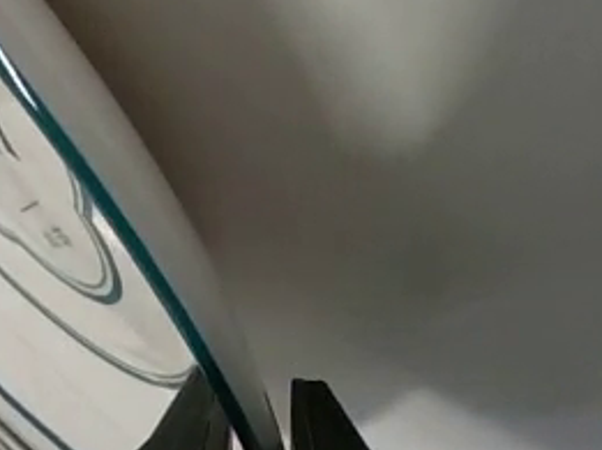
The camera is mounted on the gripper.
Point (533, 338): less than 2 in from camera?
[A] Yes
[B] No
B

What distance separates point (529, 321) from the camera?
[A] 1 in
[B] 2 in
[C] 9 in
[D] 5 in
D

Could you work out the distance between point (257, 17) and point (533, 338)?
2 in.

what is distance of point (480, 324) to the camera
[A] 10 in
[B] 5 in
B

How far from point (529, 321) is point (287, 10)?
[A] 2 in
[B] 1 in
A

